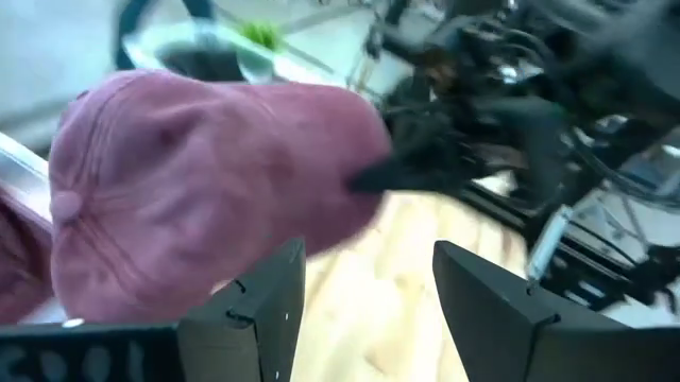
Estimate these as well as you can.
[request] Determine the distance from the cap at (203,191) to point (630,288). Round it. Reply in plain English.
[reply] About 33 inches, straight-line.
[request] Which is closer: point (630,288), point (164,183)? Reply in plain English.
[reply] The closer one is point (164,183).
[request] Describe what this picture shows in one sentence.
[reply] A blurry view past a gripper's dark fingers shows a pinkish cap beside another black robotic arm, above a pale wooden surface.
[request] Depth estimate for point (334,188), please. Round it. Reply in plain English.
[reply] 9 inches or so.
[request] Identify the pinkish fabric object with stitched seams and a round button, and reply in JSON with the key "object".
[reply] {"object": "cap"}
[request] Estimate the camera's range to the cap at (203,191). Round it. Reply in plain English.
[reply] Approximately 7 inches.
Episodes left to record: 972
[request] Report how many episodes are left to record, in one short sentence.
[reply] There are 972 episodes left to record.
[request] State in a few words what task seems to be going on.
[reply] Robot handling a cap
